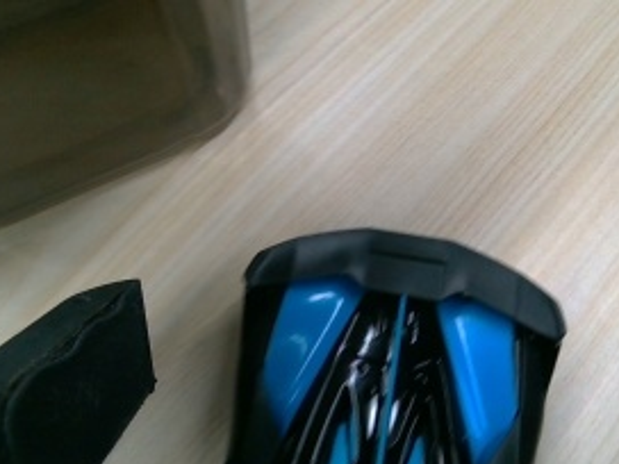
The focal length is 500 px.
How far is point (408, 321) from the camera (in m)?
0.105
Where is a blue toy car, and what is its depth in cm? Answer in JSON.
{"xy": [401, 335], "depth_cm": 10.4}
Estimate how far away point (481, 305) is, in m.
0.106
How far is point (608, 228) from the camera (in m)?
0.148
